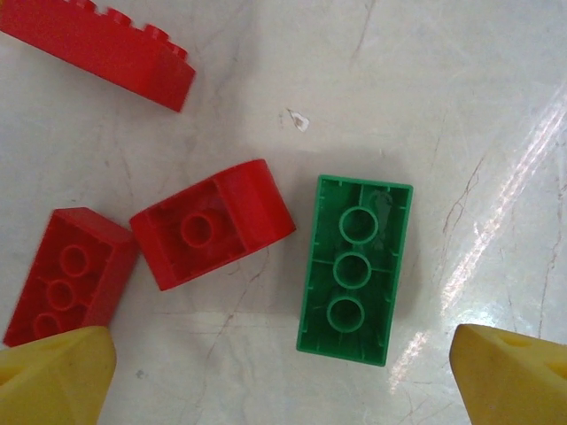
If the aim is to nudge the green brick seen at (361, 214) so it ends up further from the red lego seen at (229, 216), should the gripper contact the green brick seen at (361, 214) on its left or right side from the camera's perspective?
left
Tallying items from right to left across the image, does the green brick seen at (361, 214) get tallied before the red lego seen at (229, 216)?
yes
